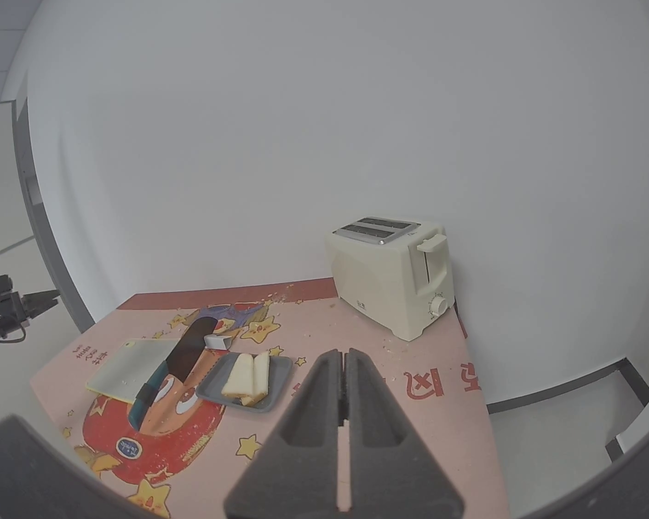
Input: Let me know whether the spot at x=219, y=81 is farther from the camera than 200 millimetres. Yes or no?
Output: Yes.
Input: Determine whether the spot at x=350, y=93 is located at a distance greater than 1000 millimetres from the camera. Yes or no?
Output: No.
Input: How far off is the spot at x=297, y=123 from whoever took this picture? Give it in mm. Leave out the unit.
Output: 512
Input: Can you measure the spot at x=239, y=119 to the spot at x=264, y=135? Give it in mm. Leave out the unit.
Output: 85
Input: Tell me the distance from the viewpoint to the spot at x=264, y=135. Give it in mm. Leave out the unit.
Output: 530
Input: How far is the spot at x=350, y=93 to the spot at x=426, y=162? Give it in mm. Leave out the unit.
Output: 238
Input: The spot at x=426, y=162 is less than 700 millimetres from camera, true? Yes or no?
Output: Yes.
